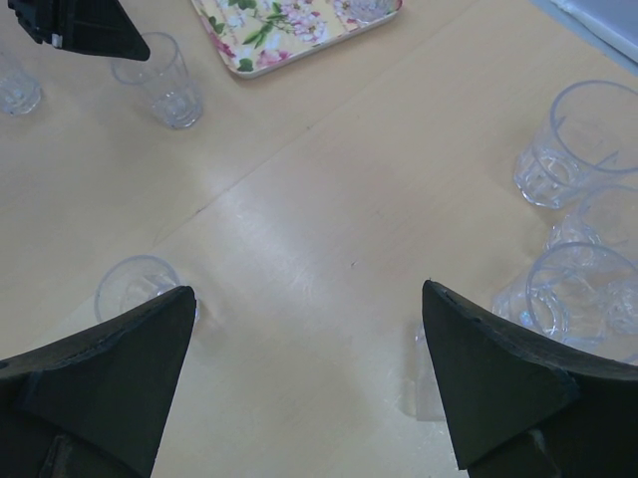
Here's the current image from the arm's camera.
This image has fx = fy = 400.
I'm trying to tell which is farther from the camera, the surface at (606, 251) or the surface at (157, 358).
the surface at (606, 251)
Estimate the real-world distance between the surface at (315, 281) and the surface at (62, 308).
23.4cm
Need the farther of the surface at (400, 80) and the surface at (39, 444) from the camera.
the surface at (400, 80)
what depth is the surface at (62, 308) at
35.8cm
Estimate the distance between the camera and the surface at (315, 281).
35.8cm
What's the z-distance of the surface at (561, 186) from the camera?
34.7cm
